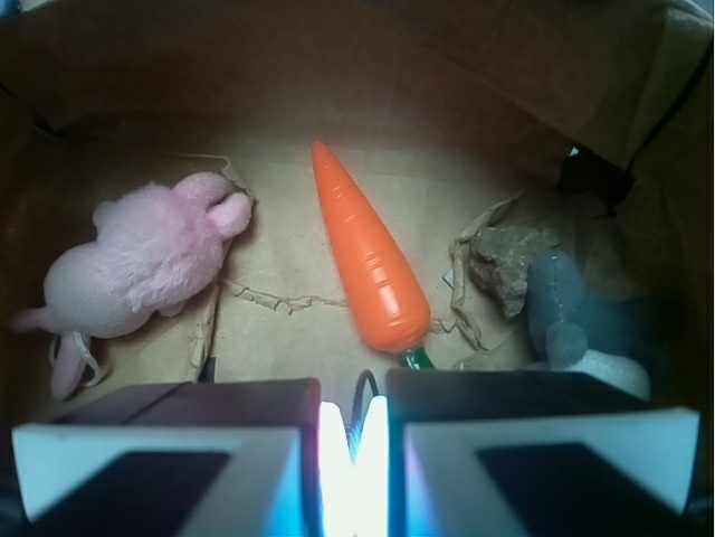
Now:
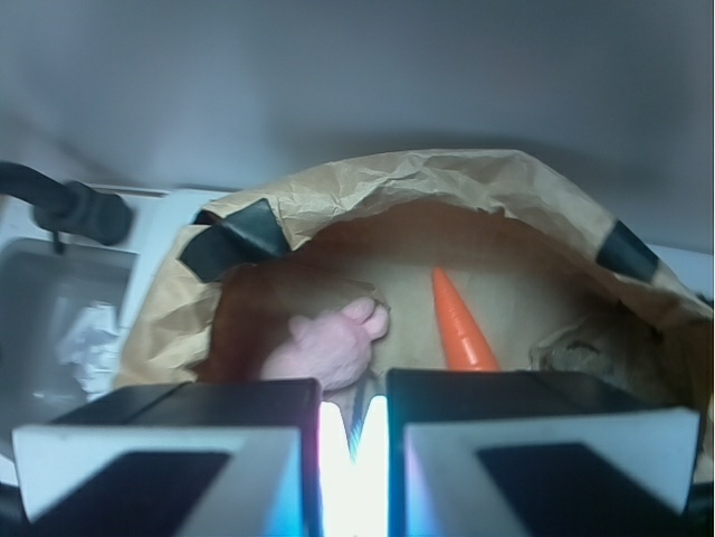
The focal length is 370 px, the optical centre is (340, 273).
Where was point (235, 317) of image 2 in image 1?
[35, 225]
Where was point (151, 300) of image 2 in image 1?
out of view
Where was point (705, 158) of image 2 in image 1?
out of view
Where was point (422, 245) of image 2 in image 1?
[299, 111]
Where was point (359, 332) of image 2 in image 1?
[194, 216]
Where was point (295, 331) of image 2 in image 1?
[98, 221]
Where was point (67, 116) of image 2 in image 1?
out of view
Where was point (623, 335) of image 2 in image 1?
[570, 219]
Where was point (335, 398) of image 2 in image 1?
[175, 330]
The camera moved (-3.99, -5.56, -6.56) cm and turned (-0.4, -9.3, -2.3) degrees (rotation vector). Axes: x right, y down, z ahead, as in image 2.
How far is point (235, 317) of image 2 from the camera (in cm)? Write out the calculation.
Match in image 1: (35, 225)
Lens distortion: too large to triangulate
Estimated depth ≈ 24.0 cm
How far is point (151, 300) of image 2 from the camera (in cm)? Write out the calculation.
Match in image 1: out of view, so can't triangulate
Estimated depth ≈ 13.2 cm
